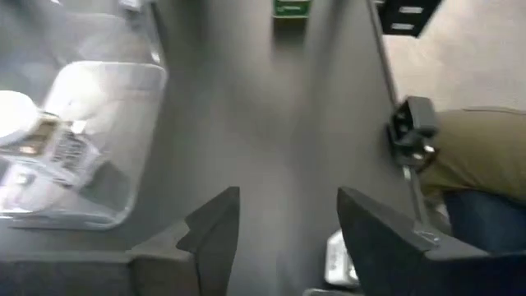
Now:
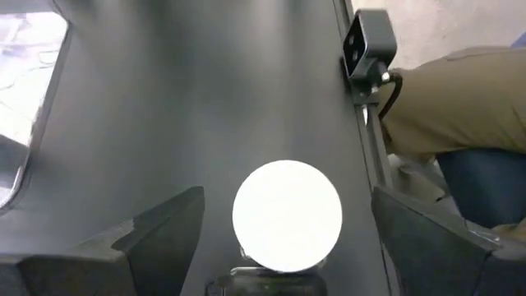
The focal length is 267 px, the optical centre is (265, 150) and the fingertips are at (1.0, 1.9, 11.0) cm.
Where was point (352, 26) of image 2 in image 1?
[403, 106]
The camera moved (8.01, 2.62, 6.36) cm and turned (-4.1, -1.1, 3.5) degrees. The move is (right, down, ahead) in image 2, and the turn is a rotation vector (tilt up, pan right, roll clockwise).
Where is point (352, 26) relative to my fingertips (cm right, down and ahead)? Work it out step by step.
Same point in image 1: (403, 106)
Lens distortion: small
Corrected for the turn = (403, 106) rotated by (4.1, 1.1, -3.5) degrees = (408, 77)
Shift in x = 408 - 352 = 56 px
Pixels from centre = 408 - 265 = 143 px
Depth = (focal length * move right - pixels from centre * move ahead) / shift = (267 * 8.01 - 143 * 6.36) / 56 = (2138.67 - 909.48) / 56 = 1229.19 / 56 = 21.9 cm
Right of the camera: about 7.3 cm
Down from the camera: about -10.3 cm
Offset = (right, down, depth) - fingertips = (7.3, -10.3, 21.9) - (1.0, 1.9, 11.0) = (6.3, -12.2, 10.9) cm
Between the fingers? no
